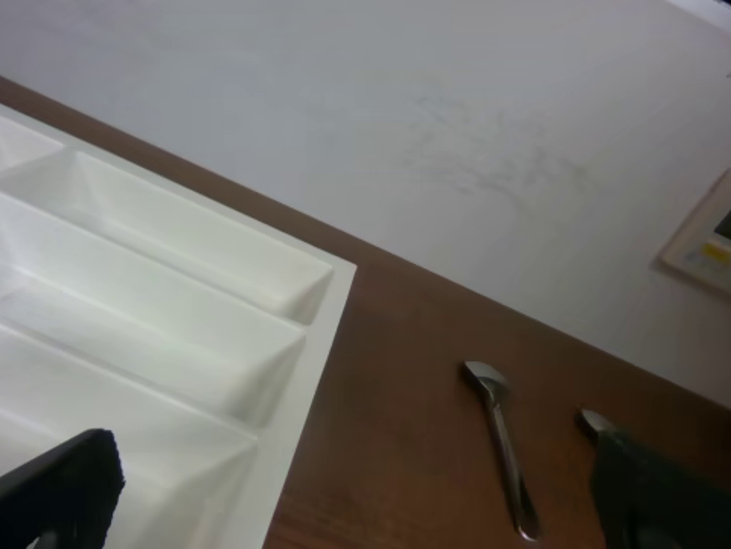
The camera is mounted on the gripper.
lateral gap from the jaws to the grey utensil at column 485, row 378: right: 12.1 centimeters
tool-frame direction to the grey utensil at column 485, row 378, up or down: down
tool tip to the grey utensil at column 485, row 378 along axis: 30.0 centimeters
